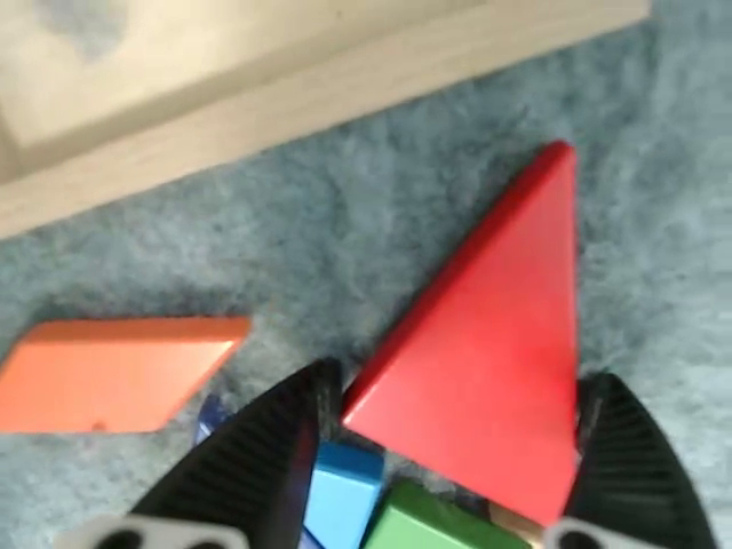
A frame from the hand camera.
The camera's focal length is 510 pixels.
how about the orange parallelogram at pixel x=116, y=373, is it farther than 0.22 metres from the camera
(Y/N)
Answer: N.
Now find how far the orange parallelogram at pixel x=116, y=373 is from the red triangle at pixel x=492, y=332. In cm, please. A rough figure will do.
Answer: It comes to 8 centimetres.
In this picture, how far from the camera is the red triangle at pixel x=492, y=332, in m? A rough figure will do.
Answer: Looks like 0.10 metres.
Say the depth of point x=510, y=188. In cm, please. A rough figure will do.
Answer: Maybe 10 centimetres.
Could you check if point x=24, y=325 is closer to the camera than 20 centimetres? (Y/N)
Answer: Y.
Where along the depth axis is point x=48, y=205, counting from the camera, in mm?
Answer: It's 94 millimetres away.
